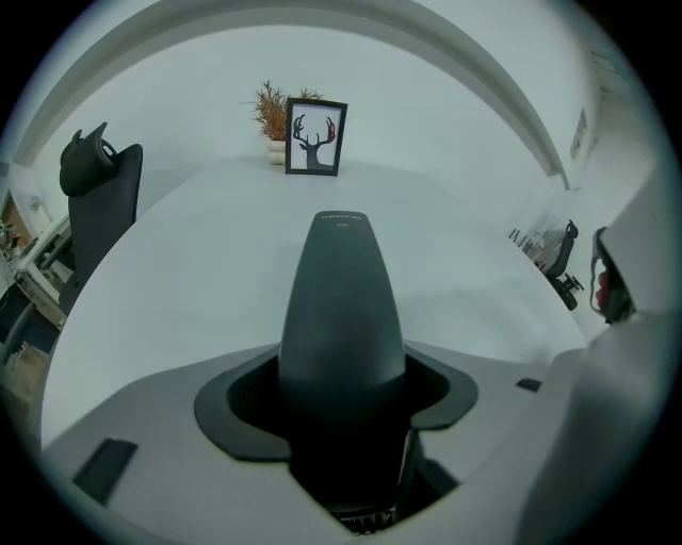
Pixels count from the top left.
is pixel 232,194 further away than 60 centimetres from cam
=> no
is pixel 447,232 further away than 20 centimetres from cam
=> yes
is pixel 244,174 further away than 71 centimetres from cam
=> no
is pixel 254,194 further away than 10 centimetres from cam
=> yes
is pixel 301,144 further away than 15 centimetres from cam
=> yes
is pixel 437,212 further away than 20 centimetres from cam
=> yes
